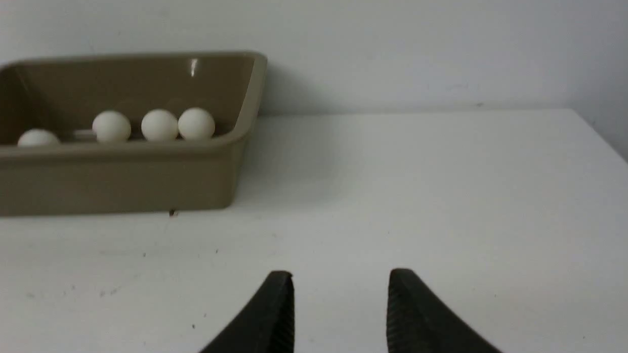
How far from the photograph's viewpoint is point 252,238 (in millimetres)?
406

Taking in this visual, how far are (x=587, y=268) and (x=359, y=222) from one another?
0.186 meters

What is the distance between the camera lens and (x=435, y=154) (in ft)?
1.683

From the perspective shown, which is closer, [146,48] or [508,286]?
[508,286]

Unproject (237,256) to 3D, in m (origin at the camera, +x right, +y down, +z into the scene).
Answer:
(-0.064, 0.068, 0.388)

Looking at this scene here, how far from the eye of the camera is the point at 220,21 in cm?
54.1

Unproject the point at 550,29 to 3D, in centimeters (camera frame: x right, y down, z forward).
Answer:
(27.1, -16.8, 52.4)

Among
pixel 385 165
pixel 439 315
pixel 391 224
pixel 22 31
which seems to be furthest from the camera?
pixel 22 31

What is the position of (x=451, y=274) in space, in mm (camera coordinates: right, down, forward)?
(107, 77, 357)

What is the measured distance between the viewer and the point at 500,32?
529 millimetres

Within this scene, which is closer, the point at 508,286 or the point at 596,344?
the point at 596,344

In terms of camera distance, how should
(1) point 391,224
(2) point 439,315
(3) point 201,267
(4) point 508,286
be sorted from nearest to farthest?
(2) point 439,315, (4) point 508,286, (3) point 201,267, (1) point 391,224

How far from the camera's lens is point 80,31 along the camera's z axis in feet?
1.815

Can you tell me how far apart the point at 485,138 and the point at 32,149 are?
455 millimetres

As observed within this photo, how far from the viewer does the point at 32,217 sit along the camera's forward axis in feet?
1.460

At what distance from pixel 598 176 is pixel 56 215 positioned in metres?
0.527

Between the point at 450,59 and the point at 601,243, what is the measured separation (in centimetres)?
27.2

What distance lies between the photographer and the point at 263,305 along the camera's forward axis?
0.310ft

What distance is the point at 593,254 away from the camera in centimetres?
36.7

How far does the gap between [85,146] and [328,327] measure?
0.231m

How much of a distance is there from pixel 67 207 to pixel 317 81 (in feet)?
1.019

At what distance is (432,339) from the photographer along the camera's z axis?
0.081 m

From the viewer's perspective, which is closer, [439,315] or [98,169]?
[439,315]
